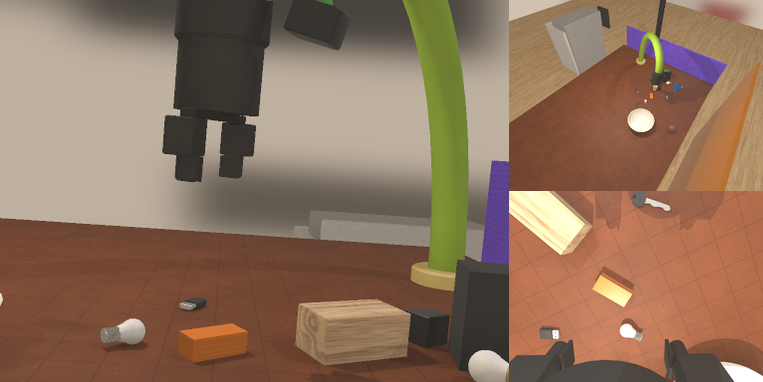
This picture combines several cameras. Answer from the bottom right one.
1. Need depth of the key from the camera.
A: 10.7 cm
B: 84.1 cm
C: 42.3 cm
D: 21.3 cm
D
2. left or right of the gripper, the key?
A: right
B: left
A
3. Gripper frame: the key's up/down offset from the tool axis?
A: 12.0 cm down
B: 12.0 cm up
B
